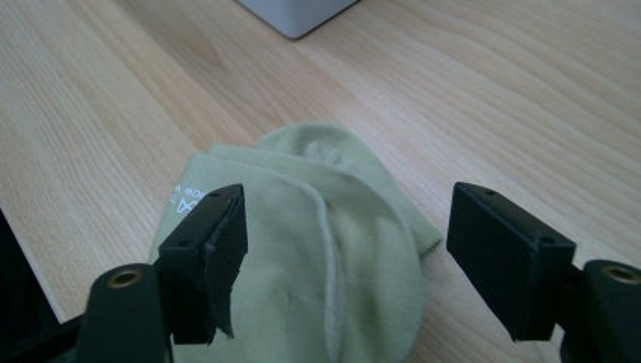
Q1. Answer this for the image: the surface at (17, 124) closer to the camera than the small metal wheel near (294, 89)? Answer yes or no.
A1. not in view

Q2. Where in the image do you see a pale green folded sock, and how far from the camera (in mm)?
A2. (325, 256), 92 mm

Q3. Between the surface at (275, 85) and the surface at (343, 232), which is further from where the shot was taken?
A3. surface at (275, 85)

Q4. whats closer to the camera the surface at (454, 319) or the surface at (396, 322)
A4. surface at (396, 322)

